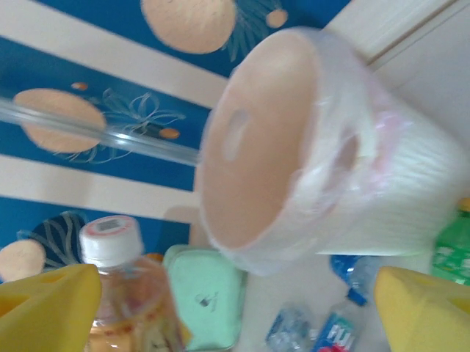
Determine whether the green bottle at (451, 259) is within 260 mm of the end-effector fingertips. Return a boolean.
false

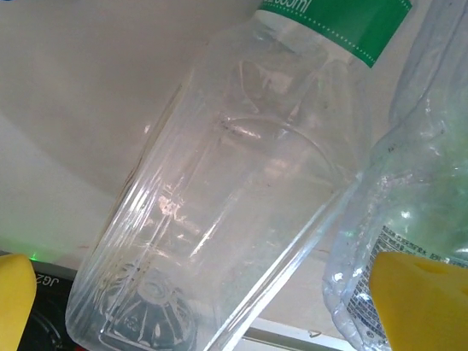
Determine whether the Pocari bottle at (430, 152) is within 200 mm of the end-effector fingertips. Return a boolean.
true

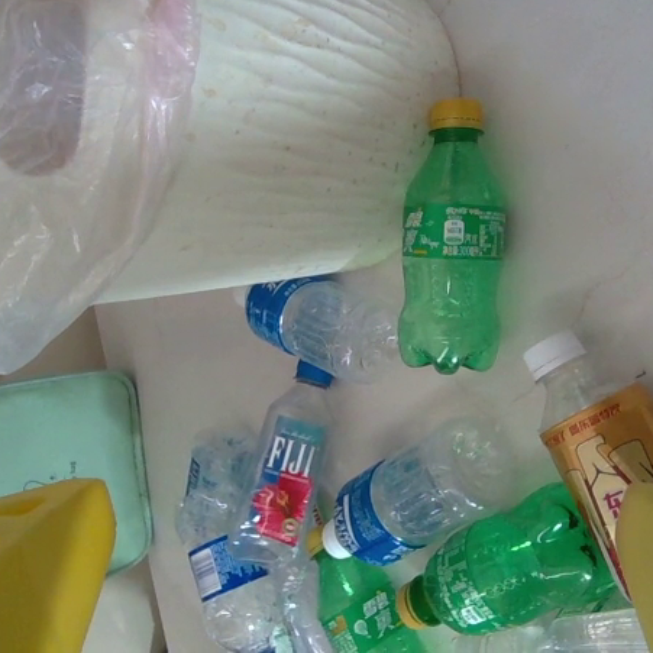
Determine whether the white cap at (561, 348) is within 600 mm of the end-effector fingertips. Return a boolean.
true

